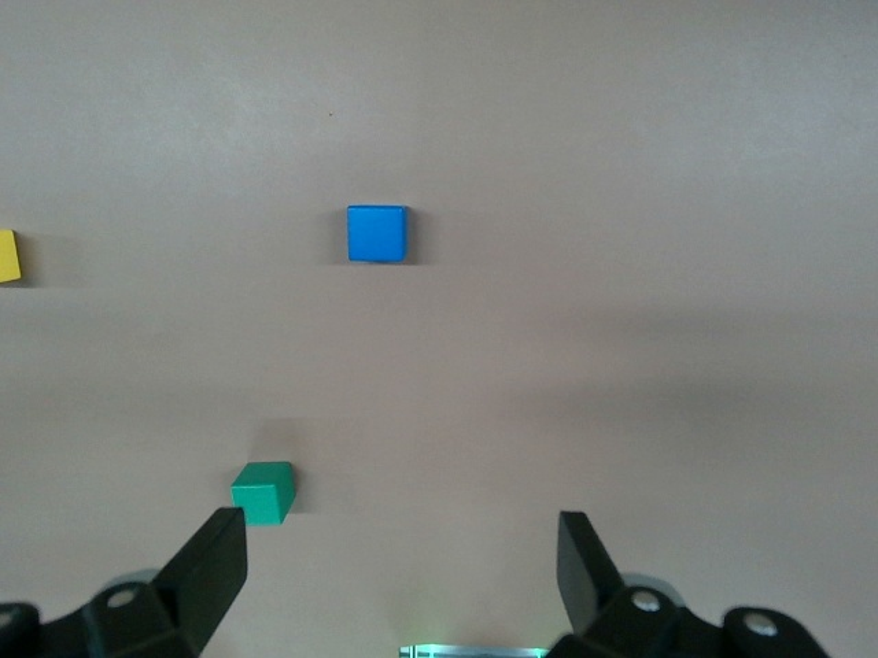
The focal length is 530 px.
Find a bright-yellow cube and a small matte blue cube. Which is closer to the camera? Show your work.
Bright-yellow cube: at (10, 270), depth ~ 53.2 cm
Small matte blue cube: at (376, 226), depth ~ 48.0 cm
Depths: 48.0 < 53.2
Answer: small matte blue cube
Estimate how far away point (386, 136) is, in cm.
50.5
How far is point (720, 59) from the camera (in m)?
0.48
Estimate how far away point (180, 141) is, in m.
0.51
